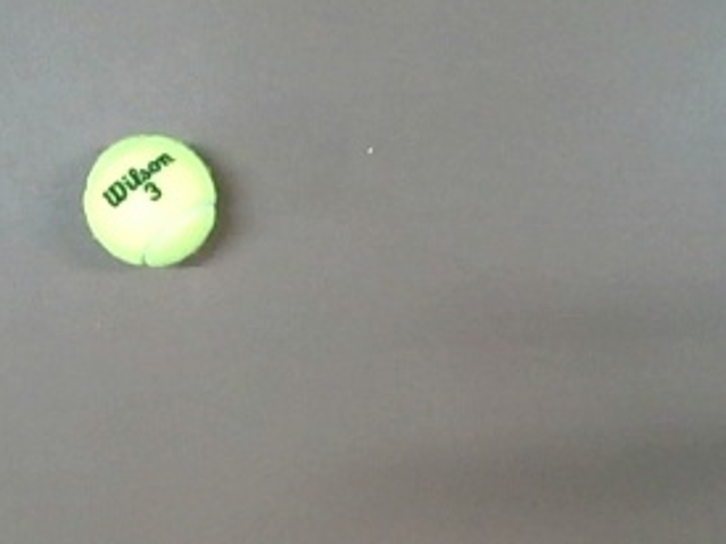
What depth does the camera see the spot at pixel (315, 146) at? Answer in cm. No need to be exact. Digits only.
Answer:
59
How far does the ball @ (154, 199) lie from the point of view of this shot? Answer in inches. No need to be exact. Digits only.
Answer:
20
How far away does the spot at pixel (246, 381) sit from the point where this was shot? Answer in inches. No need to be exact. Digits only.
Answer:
23
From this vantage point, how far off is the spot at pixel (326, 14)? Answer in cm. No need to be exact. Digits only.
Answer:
58
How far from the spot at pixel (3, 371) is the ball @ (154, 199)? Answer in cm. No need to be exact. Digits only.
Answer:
15
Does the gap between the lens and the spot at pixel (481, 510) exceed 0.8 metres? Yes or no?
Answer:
no
